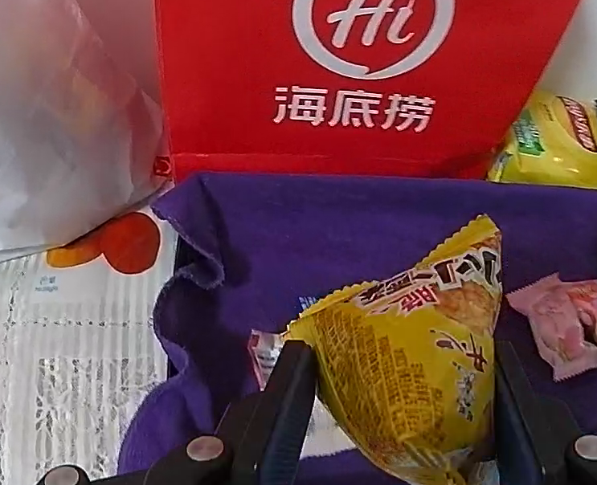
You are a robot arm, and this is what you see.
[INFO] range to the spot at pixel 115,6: 30.9 cm
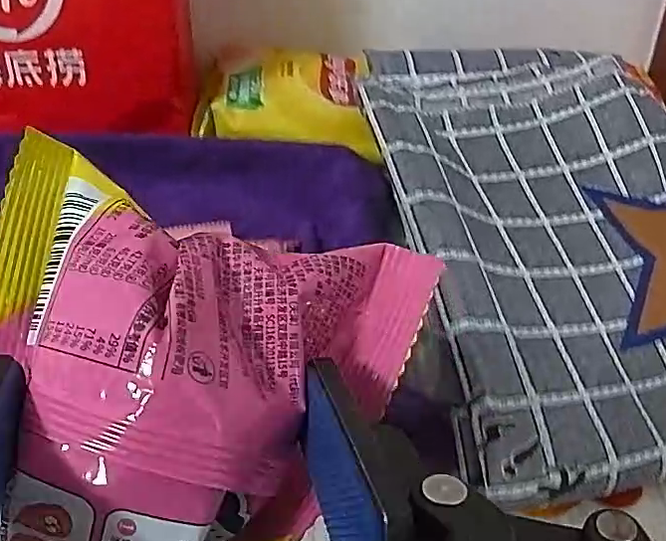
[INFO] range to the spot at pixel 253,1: 46.0 cm
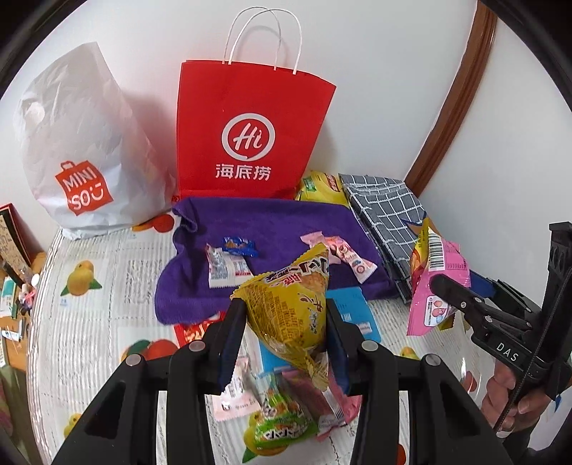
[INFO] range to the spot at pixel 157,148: 35.5 cm
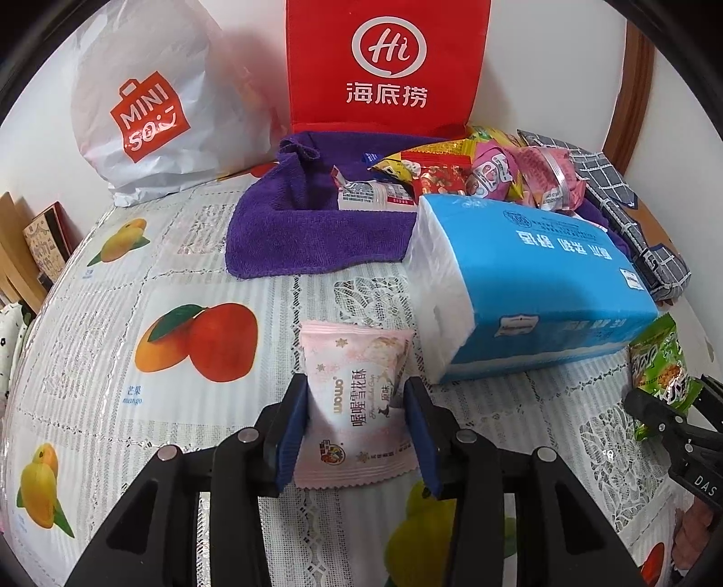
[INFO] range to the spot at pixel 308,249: 15.9 cm
